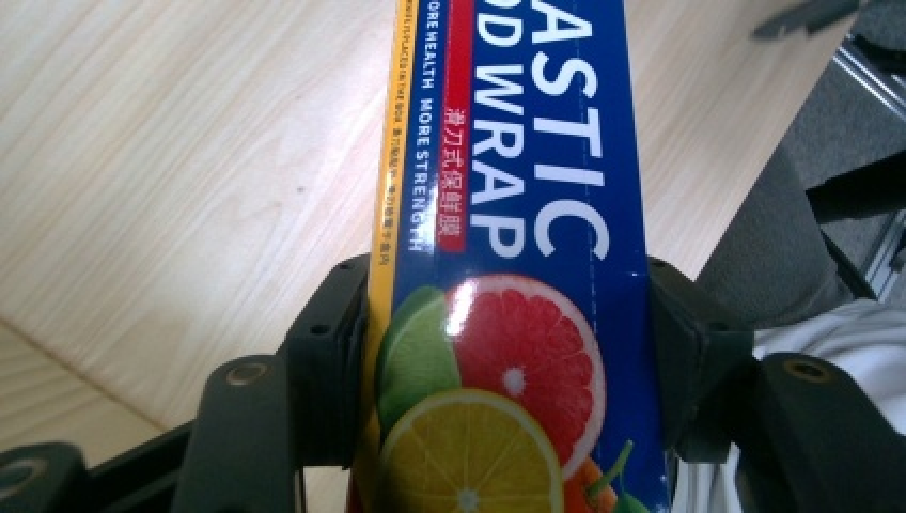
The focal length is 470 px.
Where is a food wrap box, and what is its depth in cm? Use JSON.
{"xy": [511, 413], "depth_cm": 7.5}
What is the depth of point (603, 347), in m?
0.083
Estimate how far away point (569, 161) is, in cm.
9.5
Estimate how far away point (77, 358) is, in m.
0.234
